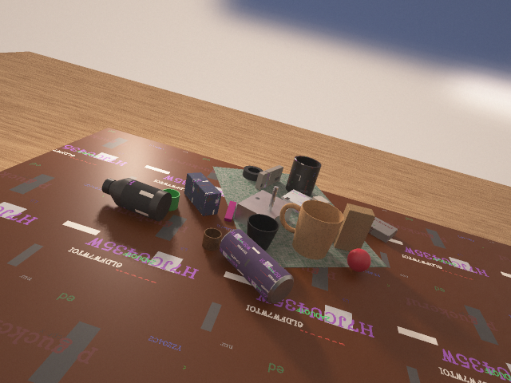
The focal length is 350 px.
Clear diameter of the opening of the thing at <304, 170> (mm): 61 mm
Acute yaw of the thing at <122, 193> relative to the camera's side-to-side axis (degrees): 18°
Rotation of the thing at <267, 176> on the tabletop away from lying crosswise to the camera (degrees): 55°
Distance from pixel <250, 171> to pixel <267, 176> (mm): 58 mm
